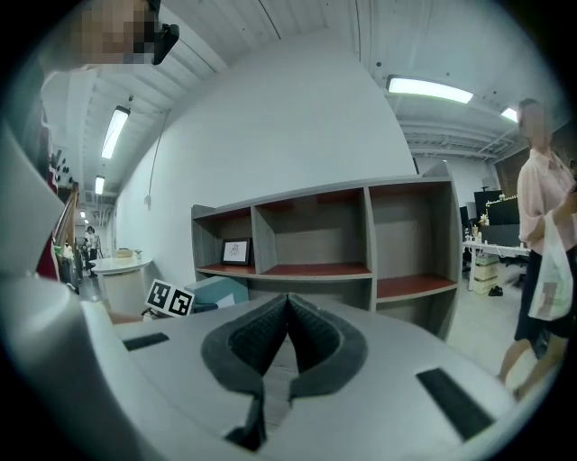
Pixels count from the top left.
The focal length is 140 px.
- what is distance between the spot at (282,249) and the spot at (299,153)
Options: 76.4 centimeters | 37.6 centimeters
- 37.6 centimeters
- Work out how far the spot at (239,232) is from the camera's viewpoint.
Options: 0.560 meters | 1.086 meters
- 0.560 meters
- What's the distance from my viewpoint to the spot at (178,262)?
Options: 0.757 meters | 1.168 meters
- 0.757 meters
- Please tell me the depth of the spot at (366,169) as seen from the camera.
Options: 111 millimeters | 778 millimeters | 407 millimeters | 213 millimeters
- 407 millimeters
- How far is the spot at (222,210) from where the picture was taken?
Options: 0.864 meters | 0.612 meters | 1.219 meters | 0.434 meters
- 0.434 meters
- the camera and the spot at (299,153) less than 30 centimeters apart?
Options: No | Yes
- No
